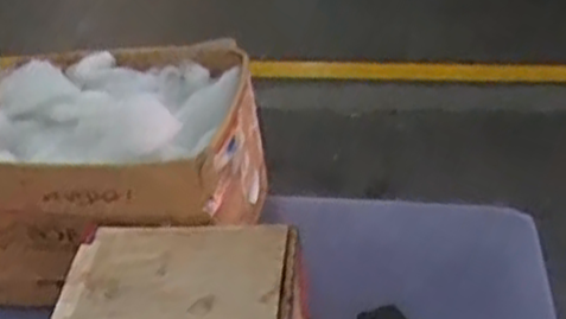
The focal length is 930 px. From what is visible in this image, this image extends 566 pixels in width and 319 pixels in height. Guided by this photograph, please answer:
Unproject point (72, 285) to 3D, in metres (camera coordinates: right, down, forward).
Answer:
(-0.196, 0.118, 0.878)

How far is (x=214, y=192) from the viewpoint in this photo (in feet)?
3.140

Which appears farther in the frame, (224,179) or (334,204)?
(334,204)

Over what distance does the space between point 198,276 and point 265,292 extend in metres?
0.068

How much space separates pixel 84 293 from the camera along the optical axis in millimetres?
881

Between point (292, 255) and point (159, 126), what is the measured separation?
0.205 metres

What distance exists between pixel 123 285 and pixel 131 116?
183 mm

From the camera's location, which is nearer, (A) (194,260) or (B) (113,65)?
(A) (194,260)

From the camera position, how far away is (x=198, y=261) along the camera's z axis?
0.909 m

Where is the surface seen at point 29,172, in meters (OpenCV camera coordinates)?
(-0.258, 0.013, 0.962)

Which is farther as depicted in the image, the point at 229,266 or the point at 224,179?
the point at 224,179

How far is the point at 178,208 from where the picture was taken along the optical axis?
3.156ft

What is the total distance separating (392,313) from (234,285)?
0.189 metres

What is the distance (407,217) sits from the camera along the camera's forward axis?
3.692ft

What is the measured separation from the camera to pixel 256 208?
1098mm

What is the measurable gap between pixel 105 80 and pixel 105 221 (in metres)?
0.239

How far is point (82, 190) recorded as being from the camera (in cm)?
95.9

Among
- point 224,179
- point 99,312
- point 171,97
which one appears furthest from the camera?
point 171,97

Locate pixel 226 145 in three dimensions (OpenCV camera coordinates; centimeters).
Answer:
(-6.2, -1.5, 101.4)

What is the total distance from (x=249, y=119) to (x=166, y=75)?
0.117 m

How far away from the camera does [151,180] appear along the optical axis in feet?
3.103

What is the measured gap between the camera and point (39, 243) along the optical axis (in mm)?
1017

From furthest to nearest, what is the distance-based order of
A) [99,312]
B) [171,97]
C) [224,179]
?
1. [171,97]
2. [224,179]
3. [99,312]
